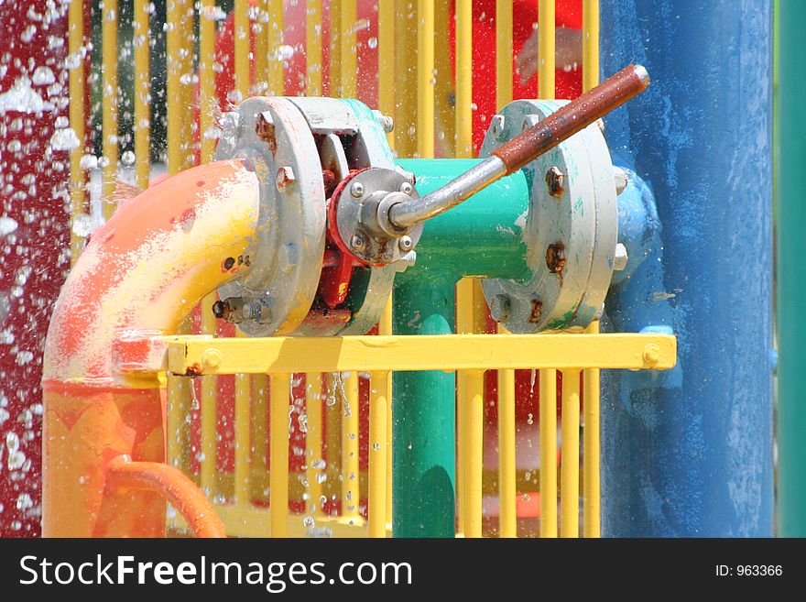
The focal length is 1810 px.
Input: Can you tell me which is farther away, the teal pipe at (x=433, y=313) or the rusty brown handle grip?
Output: teal pipe
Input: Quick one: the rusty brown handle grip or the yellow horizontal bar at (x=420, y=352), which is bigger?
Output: yellow horizontal bar
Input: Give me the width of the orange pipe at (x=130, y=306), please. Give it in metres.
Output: 0.11
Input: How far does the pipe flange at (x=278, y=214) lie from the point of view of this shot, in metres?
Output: 1.72
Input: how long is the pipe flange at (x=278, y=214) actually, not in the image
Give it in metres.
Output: 0.22
